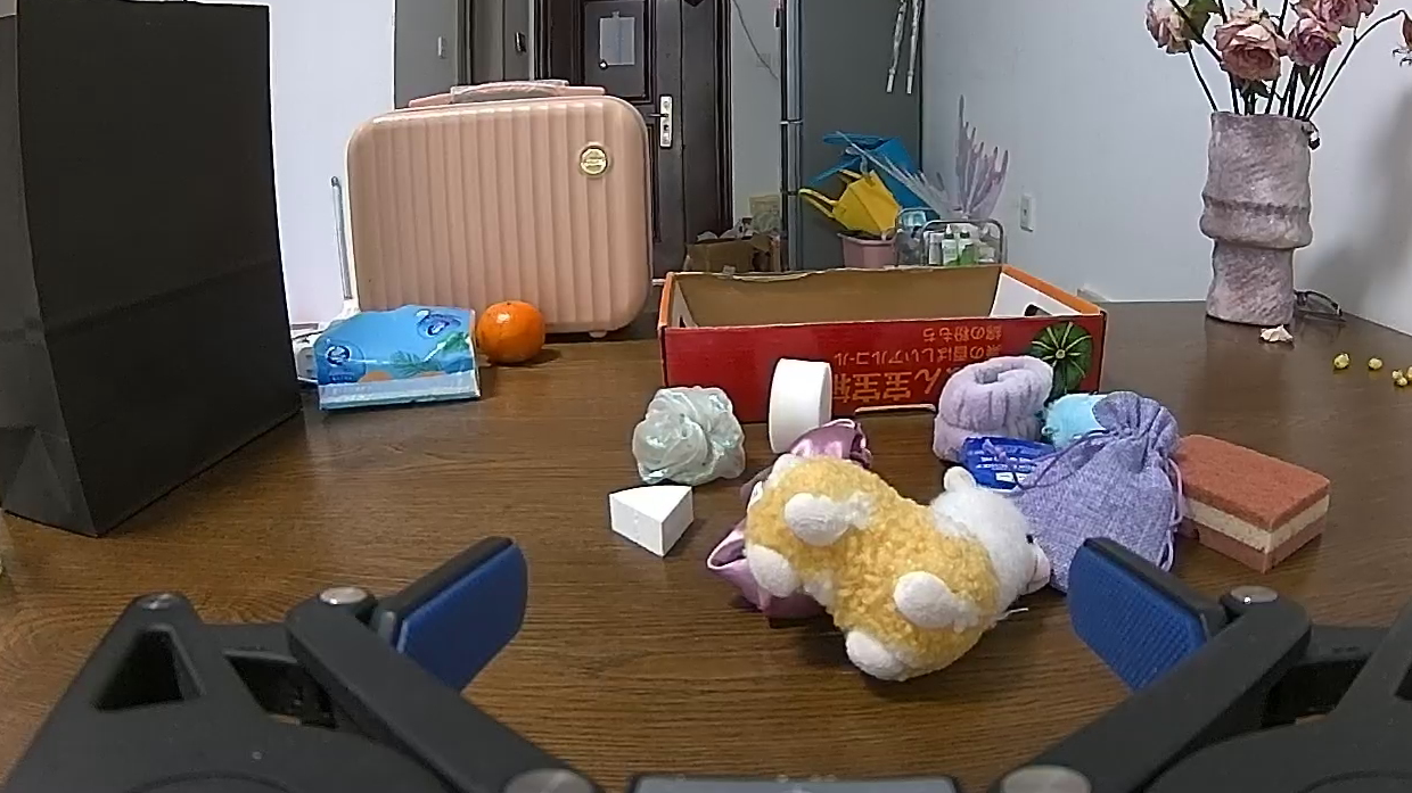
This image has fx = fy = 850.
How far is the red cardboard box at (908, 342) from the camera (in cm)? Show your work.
Physical size ≈ 31.9 cm
Edge pixels: (662, 348), (1104, 339)
Size in the image = √((1104 - 662)² + (348 - 339)²) = 442 px
Distance from the camera = focal length · physical size / size in the image = 850 · 31.9 / 442 = 61.3 cm
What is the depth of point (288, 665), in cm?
8.2
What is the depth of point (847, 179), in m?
3.105
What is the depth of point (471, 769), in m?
0.062
